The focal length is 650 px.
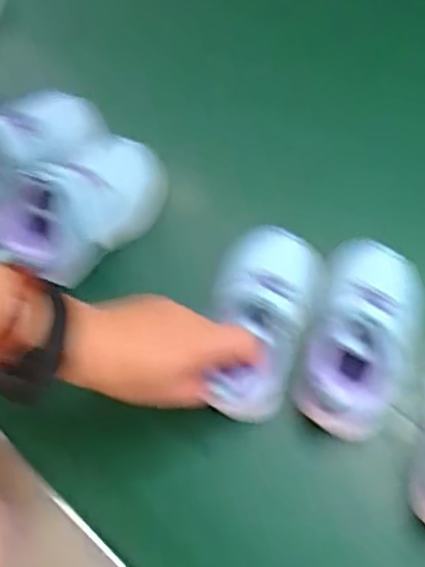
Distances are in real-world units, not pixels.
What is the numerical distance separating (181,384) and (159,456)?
0.092 m

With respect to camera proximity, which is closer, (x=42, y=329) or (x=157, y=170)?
(x=42, y=329)

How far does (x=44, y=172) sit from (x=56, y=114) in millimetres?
82

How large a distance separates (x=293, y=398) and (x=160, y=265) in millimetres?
269

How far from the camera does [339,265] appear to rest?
20.84 inches

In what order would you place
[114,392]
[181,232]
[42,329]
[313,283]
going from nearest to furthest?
1. [42,329]
2. [114,392]
3. [313,283]
4. [181,232]

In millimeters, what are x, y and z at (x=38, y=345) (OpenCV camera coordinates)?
(-100, 36, 381)

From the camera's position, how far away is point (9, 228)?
55.5 cm

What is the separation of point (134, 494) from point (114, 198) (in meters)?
0.238

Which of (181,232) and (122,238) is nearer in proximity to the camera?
(122,238)

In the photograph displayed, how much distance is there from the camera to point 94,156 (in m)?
0.567

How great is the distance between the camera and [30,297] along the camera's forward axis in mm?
384

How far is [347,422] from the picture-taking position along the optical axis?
0.486 m

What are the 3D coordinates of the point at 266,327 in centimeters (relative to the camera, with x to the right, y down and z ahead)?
(4.2, 3.4, 48.9)

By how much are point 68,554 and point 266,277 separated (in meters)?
0.244

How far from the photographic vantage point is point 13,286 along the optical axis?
1.246 feet

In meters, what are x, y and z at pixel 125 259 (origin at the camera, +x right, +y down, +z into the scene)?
(-0.093, -0.025, 0.710)

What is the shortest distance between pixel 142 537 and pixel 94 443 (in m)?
0.081

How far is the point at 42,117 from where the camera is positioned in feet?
1.895

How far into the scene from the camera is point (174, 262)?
72.0 centimetres

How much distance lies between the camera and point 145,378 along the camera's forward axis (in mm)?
416

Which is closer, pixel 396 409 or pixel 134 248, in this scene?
pixel 396 409

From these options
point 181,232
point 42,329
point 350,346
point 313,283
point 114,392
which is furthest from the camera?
point 181,232
